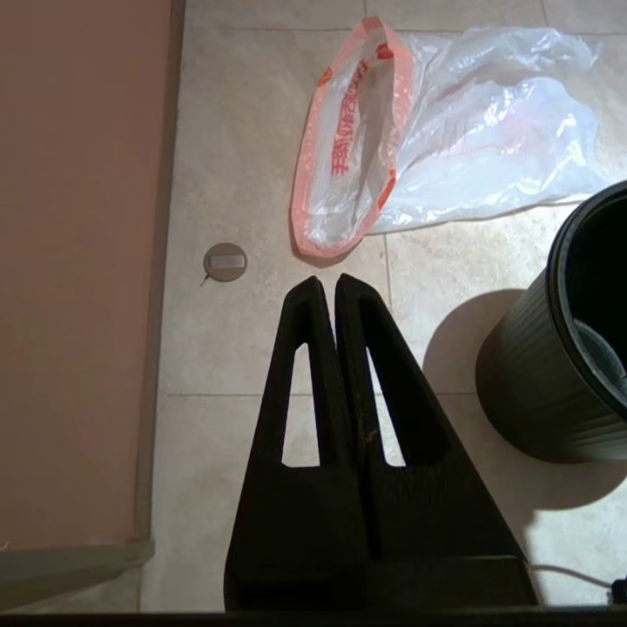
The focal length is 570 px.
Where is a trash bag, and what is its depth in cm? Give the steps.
Location: (450, 136)
Endpoints: (303, 139), (597, 127)
Size in pixels = √((597 − 303)² + (139 − 127)²) = 294 px
True size ≈ 42.9 cm
Distance from the camera = focal length × true size / size in pixels = 570 × 42.9 / 294 = 83.2 cm
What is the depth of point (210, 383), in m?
0.706
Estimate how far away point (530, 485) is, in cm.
69.2
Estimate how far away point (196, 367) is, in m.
0.714
